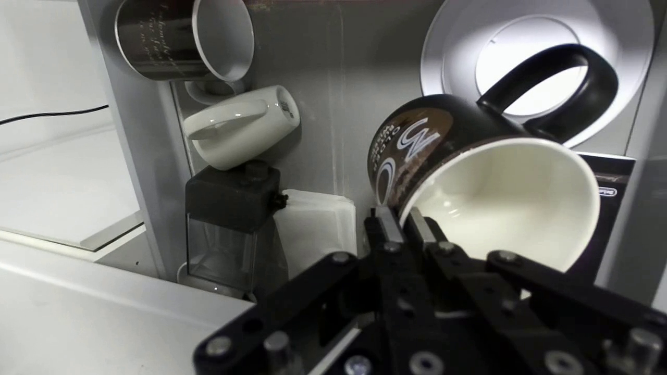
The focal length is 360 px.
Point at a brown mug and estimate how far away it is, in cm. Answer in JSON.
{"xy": [161, 44], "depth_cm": 32.6}
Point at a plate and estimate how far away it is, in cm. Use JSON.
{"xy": [442, 57], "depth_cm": 31.4}
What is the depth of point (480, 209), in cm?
21.6
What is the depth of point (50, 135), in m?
0.893
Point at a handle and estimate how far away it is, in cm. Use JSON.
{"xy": [602, 96], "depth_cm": 14.4}
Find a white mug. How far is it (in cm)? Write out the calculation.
Pixel: (245, 130)
Edge pixels: (195, 148), (295, 103)
Size in pixels = sqrt((295 - 195)^2 + (148 - 103)^2) = 110 px
Actual size: about 11.6 cm
Distance = focal length * actual size / size in pixels = 360 * 11.6 / 110 = 38.0 cm
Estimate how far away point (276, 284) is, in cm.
50.8
